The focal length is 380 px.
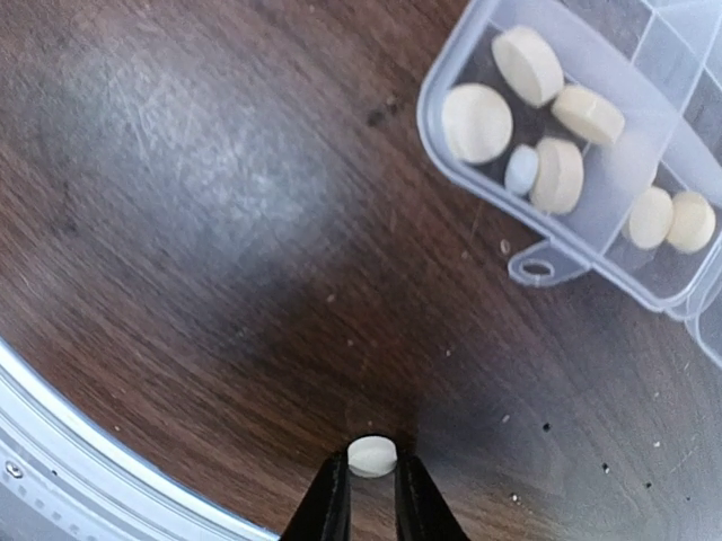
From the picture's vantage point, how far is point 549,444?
0.302 ft

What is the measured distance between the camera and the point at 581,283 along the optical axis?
2.80 inches

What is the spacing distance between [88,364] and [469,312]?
0.096m

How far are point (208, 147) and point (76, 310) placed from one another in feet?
0.182

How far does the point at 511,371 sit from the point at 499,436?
2.3cm

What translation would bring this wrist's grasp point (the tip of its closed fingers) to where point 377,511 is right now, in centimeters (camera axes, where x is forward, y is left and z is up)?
(1.1, -0.2, -2.2)

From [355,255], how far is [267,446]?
0.192 feet

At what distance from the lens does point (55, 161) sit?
0.060 metres

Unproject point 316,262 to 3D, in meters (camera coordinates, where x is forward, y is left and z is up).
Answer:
(0.069, 0.009, 0.001)

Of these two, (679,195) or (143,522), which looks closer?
(679,195)

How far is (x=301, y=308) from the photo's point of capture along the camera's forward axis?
0.073 meters

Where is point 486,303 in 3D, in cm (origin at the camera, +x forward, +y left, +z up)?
(7.3, -2.4, -0.7)

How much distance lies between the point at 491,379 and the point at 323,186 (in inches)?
2.18

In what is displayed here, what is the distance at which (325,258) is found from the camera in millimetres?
69

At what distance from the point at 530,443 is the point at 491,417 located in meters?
0.019

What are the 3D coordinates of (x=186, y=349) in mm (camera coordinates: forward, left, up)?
(78, 40, -18)

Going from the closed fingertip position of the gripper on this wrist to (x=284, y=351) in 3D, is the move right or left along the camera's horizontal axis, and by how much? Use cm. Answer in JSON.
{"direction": "left", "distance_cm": 1.9}

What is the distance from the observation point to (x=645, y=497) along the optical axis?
113mm

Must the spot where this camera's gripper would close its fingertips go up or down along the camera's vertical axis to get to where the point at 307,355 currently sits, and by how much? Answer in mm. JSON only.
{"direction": "up", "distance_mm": 36}

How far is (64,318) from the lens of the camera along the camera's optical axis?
76mm

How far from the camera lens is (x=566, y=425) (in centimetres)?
8.9

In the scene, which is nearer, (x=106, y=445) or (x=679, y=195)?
(x=679, y=195)

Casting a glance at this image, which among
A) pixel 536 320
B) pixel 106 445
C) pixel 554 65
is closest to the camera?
pixel 554 65

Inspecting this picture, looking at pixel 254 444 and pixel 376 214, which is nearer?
pixel 376 214

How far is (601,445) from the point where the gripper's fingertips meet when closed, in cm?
7.1

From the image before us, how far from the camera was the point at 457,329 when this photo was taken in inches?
2.97

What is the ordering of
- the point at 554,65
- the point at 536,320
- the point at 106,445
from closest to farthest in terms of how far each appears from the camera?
the point at 554,65 → the point at 536,320 → the point at 106,445
